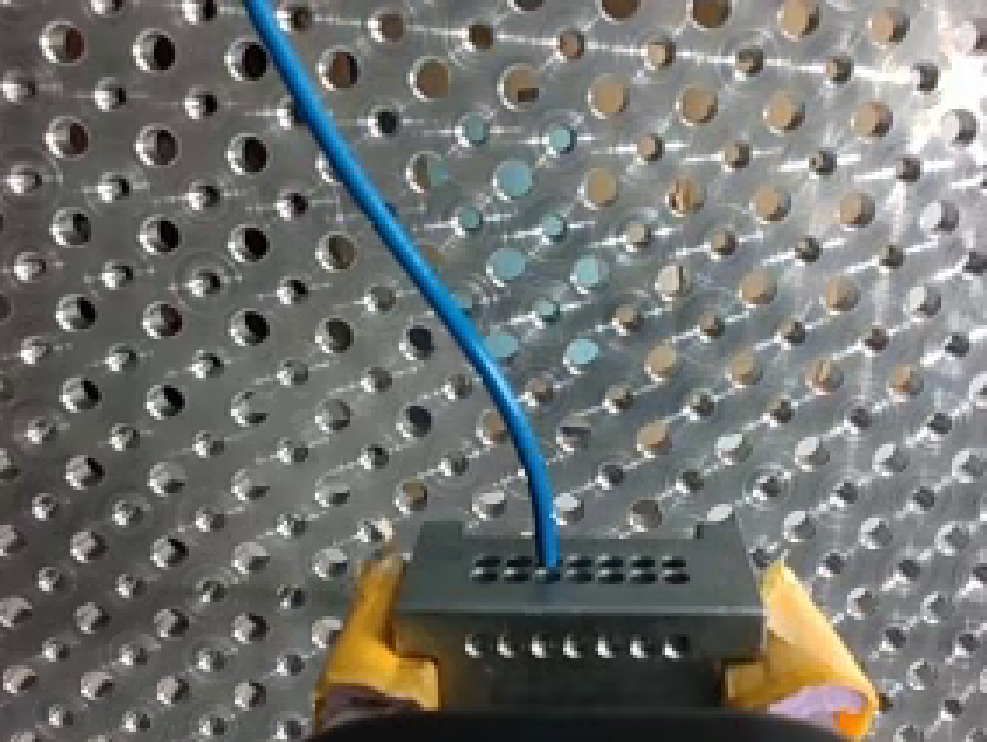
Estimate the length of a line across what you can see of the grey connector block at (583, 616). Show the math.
Real size ~ 4.5 cm
Edges: (397, 616), (764, 616)
Apparent size = 764 - 397 = 367 px
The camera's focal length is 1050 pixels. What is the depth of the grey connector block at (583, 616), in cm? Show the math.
Depth = focal length * real size / apparent size = 1050 * 4.5 / 367 = 12.9 cm
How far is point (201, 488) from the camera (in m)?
0.266
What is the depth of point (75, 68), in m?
0.234
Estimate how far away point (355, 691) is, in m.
0.124
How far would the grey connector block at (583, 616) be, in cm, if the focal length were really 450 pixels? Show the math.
Depth = focal length * real size / apparent size = 450 * 4.5 / 367 = 5.5 cm
